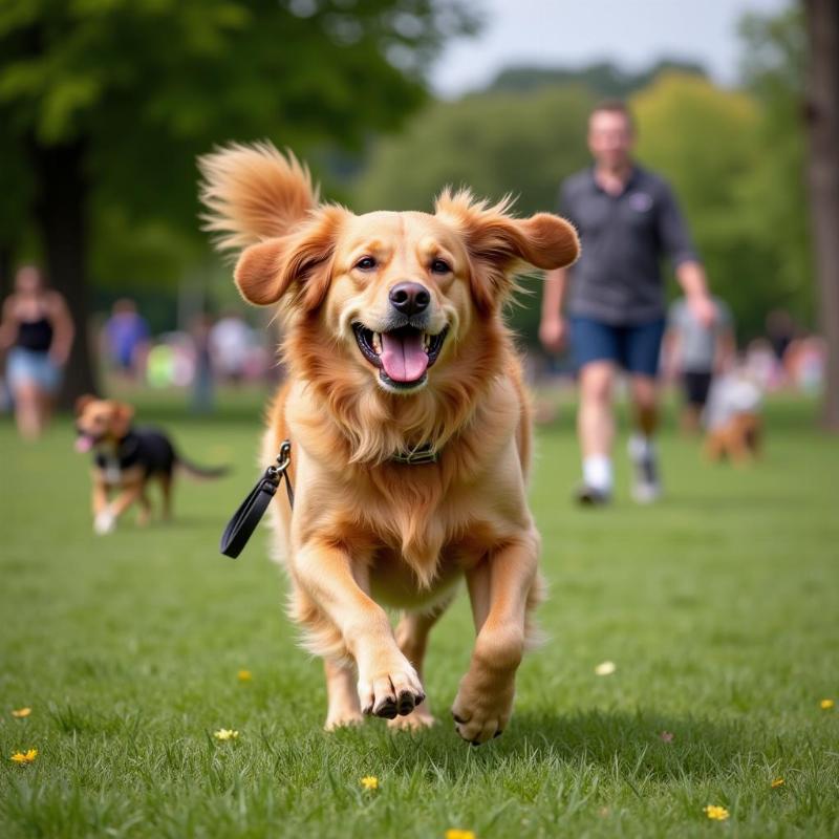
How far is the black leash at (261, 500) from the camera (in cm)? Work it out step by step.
Edge pixels: (290, 448), (219, 551)
Actual size ≈ 41.1 cm
Apparent size = √((290 - 219)² + (551 - 448)²) = 125 px
Focal length ≈ 1270 px
Distance from the camera = focal length · actual size / apparent size = 1270 · 41.1 / 125 = 417.6 cm
